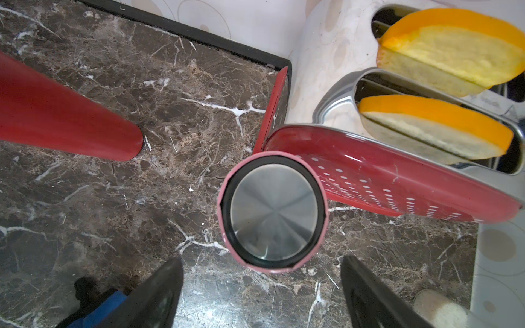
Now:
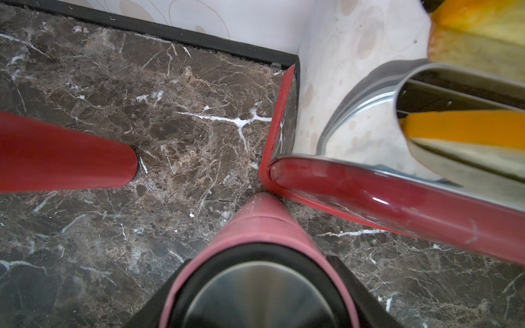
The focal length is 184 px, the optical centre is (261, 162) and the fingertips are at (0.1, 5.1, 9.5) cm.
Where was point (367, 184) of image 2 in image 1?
[338, 143]
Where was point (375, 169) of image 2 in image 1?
[342, 132]
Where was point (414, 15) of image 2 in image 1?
[369, 38]
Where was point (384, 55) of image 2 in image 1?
[350, 61]
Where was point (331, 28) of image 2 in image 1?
[317, 41]
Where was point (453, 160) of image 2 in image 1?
[386, 128]
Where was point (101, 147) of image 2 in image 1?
[110, 119]
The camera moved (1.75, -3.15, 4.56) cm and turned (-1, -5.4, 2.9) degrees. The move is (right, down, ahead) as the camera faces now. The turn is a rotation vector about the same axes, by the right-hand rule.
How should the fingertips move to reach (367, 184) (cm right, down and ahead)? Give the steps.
Same point in image 1: (338, 143)
Lens distortion: small
Without the rotation = (338, 143) rotated by (1, 5.4, -2.9) degrees = (358, 134)
Disparity in y = 134 - 184 = -50 px
Pixels from centre = 134 - 162 = -28 px
Depth = (focal length * move down - pixels from centre * move ahead) / disparity = (184 * (-3.15) - (-28) * 4.56) / (-50) = (-579.6 - (-127.68)) / (-50) = -451.92 / (-50) = 9.0 cm
Right of the camera = (x - centre x) * depth / focal length = (367 - 261) * 9.0 / 184 = 5.2 cm
Down from the camera = (y - centre y) * depth / focal length = (184 - 162) * 9.0 / 184 = 1.1 cm
From the fingertips = (right, down, depth) - fingertips = (5.2, 1.1, 9.0) - (0.1, 5.1, 9.5) = (5.1, -4.0, -0.5) cm
Between the fingers? no
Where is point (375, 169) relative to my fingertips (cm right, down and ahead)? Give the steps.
Same point in image 1: (342, 132)
Lens distortion: small
Without the rotation = (342, 132) rotated by (1, 5.4, -2.9) degrees = (362, 122)
Disparity in y = 122 - 169 = -47 px
Pixels from centre = 122 - 162 = -40 px
Depth = (focal length * move down - pixels from centre * move ahead) / disparity = (184 * (-3.15) - (-40) * 4.56) / (-47) = (-579.6 - (-182.4)) / (-47) = -397.2 / (-47) = 8.5 cm
Right of the camera = (x - centre x) * depth / focal length = (375 - 261) * 8.5 / 184 = 5.3 cm
Down from the camera = (y - centre y) * depth / focal length = (169 - 162) * 8.5 / 184 = 0.3 cm
From the fingertips = (right, down, depth) - fingertips = (5.3, 0.3, 8.5) - (0.1, 5.1, 9.5) = (5.2, -4.8, -1.0) cm
Between the fingers? no
